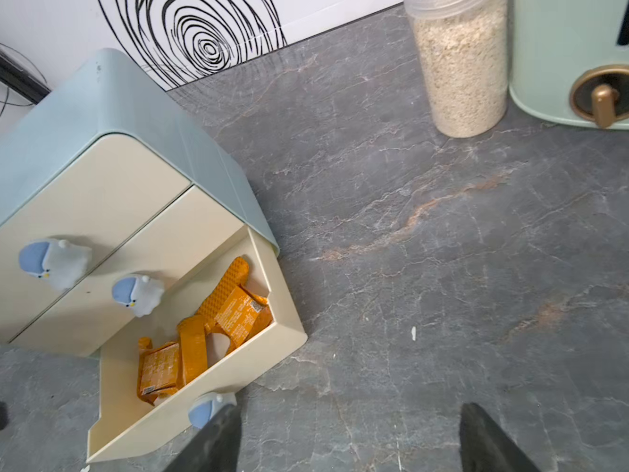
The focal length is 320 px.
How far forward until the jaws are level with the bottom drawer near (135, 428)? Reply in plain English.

About 79 mm.

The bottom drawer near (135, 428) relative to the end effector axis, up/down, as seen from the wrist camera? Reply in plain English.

The bottom drawer near (135, 428) is 127 mm down.

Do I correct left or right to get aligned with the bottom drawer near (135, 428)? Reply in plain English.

Pretty sure it's left.

